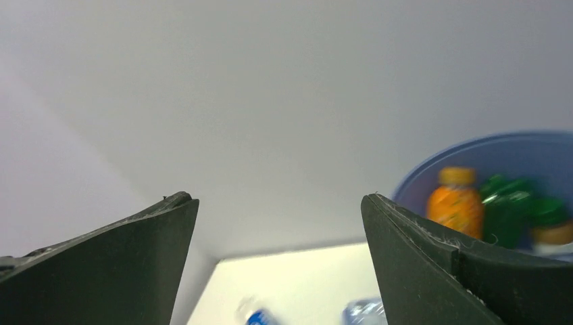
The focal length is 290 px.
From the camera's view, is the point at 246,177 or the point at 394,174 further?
the point at 246,177

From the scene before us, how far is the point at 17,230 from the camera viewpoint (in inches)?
25.00

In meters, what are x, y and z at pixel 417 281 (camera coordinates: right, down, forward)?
(0.041, 0.037, 0.090)

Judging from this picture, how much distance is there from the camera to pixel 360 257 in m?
0.70

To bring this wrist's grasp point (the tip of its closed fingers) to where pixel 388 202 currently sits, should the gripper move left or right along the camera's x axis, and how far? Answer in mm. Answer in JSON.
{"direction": "right", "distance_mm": 47}

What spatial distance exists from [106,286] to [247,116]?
1.775 ft

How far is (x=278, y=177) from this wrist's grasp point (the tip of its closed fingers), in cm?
53.2

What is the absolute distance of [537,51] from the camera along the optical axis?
38.8 cm

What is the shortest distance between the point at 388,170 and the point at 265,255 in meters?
0.49

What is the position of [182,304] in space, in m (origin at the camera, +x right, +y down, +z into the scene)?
(-0.317, 0.440, 0.903)

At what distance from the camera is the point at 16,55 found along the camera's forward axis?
686 millimetres

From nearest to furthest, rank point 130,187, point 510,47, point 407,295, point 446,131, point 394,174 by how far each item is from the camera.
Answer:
point 407,295
point 510,47
point 446,131
point 394,174
point 130,187

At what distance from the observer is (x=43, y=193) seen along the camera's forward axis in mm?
690

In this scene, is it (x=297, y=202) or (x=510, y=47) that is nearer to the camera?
(x=510, y=47)

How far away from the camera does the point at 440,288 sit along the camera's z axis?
0.255 ft

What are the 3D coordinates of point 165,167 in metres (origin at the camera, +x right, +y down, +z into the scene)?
(-0.319, 0.015, 0.783)

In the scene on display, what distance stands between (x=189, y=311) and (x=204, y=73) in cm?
73.4

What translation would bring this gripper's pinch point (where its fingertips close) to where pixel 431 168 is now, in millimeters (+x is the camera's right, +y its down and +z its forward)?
(211, -10, 263)

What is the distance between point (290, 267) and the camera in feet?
2.62

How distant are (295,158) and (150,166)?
1.387 ft

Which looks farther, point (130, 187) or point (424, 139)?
point (130, 187)

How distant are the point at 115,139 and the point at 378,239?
0.81m

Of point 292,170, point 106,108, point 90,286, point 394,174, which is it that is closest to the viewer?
point 90,286

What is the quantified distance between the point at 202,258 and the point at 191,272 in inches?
2.43

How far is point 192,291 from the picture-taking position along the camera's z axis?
94.3 cm

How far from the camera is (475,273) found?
6.4cm

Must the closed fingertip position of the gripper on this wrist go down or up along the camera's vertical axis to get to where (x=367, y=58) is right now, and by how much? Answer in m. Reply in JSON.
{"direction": "up", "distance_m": 0.181}
